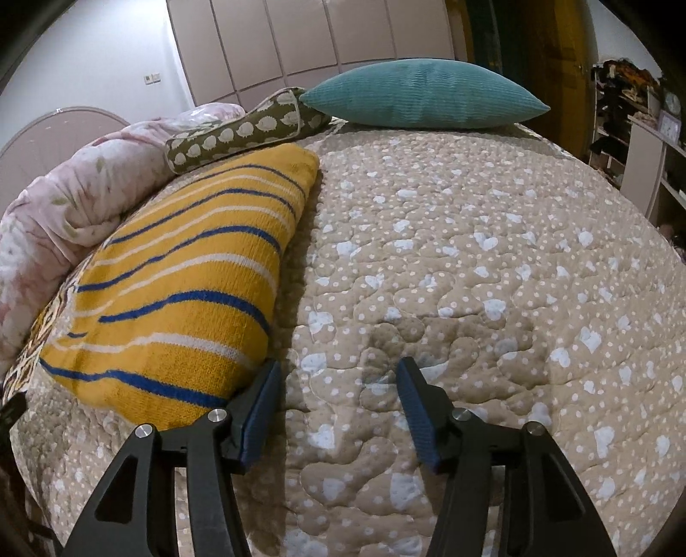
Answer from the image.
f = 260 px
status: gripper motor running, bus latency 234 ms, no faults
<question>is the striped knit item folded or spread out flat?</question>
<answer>It looks folded into a long bundle.</answer>
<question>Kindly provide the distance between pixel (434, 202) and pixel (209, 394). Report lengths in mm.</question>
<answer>214 mm</answer>
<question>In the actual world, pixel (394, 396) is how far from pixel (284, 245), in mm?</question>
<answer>108 mm</answer>
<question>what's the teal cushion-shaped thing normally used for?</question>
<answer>It's a pillow, normally used to rest your head on or lean against.</answer>
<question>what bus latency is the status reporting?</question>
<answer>234 ms</answer>
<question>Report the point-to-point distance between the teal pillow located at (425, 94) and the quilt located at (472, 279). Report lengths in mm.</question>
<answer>379 mm</answer>
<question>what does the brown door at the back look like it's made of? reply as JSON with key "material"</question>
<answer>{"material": "wood"}</answer>
